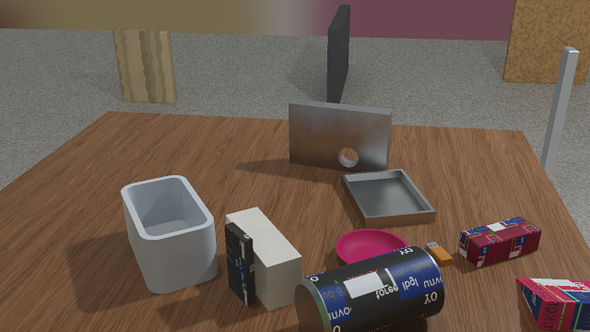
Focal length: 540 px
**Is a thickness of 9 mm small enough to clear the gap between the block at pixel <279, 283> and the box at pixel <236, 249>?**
no

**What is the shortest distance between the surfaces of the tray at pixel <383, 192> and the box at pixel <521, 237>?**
around 62 mm

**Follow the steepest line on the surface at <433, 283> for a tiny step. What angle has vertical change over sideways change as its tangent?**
around 56 degrees

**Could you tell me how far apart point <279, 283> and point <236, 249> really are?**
around 52 mm

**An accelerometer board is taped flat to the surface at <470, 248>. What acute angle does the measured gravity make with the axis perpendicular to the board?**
around 90 degrees

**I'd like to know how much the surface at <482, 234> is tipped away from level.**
around 0 degrees

